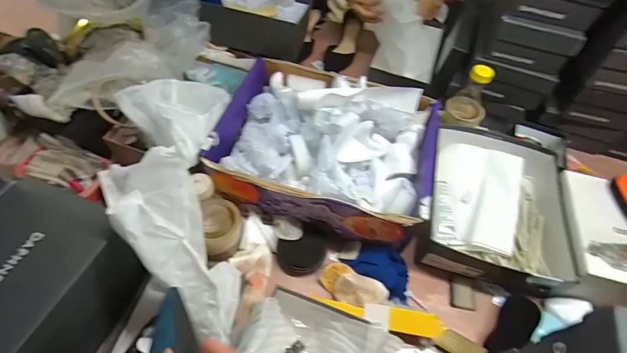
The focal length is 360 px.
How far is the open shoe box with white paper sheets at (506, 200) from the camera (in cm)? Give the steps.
Opposite edges: (510, 135), (510, 292)
Physical size ≈ 32.4 cm
Size in pixels = 292 - 135 = 157 px
Depth = focal length * physical size / size in pixels = 360 * 32.4 / 157 = 74.3 cm
